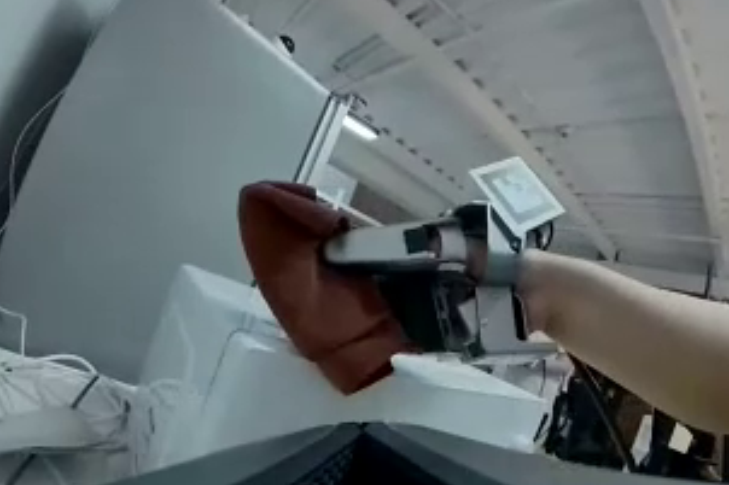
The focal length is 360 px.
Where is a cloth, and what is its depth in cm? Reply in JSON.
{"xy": [300, 293], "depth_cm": 25.6}
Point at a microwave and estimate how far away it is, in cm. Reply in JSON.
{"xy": [213, 370], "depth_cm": 23.3}
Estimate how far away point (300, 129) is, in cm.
81.8
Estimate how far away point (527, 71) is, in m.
2.33
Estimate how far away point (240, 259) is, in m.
0.77
